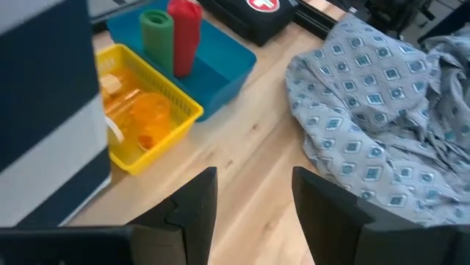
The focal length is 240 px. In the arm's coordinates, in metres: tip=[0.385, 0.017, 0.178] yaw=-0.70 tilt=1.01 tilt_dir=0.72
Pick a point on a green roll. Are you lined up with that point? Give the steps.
Green roll: at (156, 31)
Spot straight below the gripper: (205, 254)
Gap right in the image ≈ -0.091 m
Gap up in the image ≈ 0.216 m
Image right, in the arm's axes = (cos(yaw), sin(yaw)) = (cos(-0.70), sin(-0.70)) = (0.765, -0.644)
Image up, in the arm's axes = (-sin(yaw), cos(yaw)) = (0.644, 0.765)
Move = gap right × image right + gap up × image up = -0.091 × (0.765, -0.644) + 0.216 × (0.644, 0.765) = (0.069, 0.224) m
New position = tip + move = (0.385, 0.017) + (0.069, 0.224) = (0.454, 0.241) m
Length of the move = √(0.069² + 0.224²) = 0.234 m
Lined up (within 0.02 m)? 0.234 ≥ 0.02, so no
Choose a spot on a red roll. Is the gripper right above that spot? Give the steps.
Red roll: at (186, 33)
Spot straight below the gripper: (205, 254)
Gap right in the image ≈ -0.059 m
Gap up in the image ≈ 0.248 m
Image right, in the arm's axes = (cos(yaw), sin(yaw)) = (cos(-0.70), sin(-0.70)) = (0.765, -0.644)
Image up, in the arm's axes = (-sin(yaw), cos(yaw)) = (0.644, 0.765)
Move = gap right × image right + gap up × image up = -0.059 × (0.765, -0.644) + 0.248 × (0.644, 0.765) = (0.115, 0.228) m
New position = tip + move = (0.385, 0.017) + (0.115, 0.228) = (0.500, 0.245) m
Length of the move = √(0.115² + 0.228²) = 0.255 m
Lined up (within 0.02 m)? 0.255 ≥ 0.02, so no
